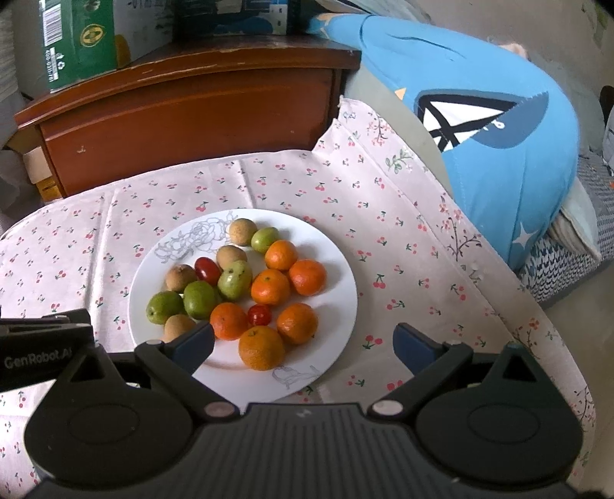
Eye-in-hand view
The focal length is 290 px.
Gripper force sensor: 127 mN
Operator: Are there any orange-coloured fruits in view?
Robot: Yes, there are several orange-coloured fruits in view.
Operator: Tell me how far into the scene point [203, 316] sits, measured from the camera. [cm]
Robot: 21.2cm
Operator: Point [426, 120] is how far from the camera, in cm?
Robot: 22.9cm
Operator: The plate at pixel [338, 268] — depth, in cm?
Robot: 26.2cm
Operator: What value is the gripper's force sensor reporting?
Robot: The gripper's force sensor is reporting 127 mN.
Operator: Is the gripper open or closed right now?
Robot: The gripper is open, with its two fingers apart.
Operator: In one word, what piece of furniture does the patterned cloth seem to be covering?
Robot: Table
